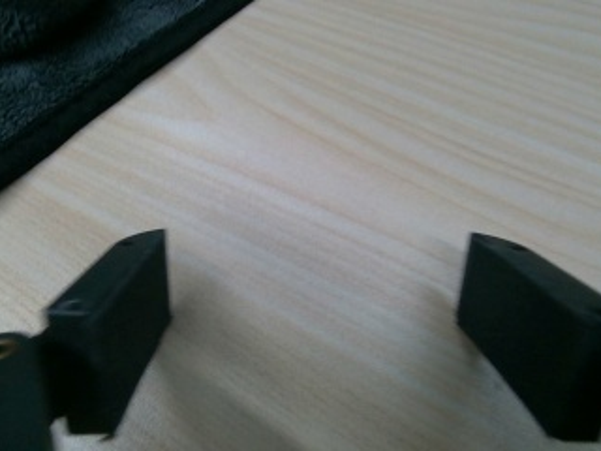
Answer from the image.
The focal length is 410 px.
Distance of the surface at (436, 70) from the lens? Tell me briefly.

0.153 m or so.

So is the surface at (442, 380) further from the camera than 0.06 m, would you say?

yes

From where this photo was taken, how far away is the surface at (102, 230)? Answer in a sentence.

It's 0.113 m away.

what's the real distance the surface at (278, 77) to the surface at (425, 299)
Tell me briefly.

About 0.092 m apart.

